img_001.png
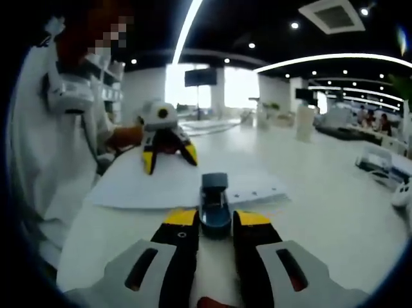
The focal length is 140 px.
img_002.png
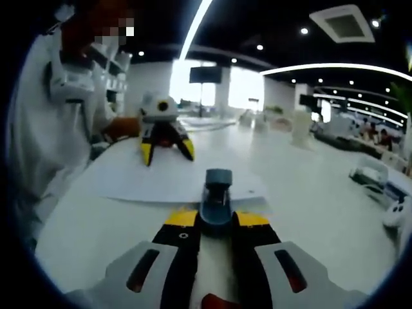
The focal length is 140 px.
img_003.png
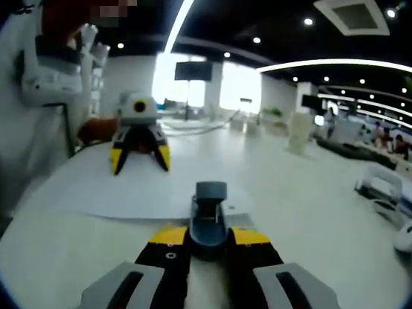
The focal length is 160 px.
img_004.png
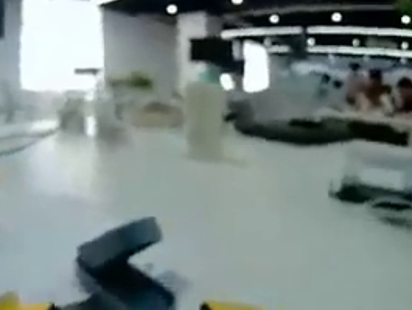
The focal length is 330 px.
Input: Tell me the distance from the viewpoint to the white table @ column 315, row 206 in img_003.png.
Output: Roughly 16.8 cm.
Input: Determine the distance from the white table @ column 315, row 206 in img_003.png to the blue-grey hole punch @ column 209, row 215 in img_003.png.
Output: roughly 15.7 cm
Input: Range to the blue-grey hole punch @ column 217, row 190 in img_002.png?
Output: Somewhere near 11.9 cm.
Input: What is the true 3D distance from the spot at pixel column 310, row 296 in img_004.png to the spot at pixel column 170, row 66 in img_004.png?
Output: Roughly 687.0 cm.
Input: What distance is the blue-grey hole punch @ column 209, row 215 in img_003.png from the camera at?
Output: I'd estimate 11.8 cm.
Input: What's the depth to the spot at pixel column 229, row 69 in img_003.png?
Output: Roughly 471.8 cm.
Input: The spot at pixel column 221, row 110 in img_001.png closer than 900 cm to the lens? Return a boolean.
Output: True
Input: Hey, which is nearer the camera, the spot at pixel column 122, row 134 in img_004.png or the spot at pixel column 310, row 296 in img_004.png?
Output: Going with the spot at pixel column 310, row 296 in img_004.png.
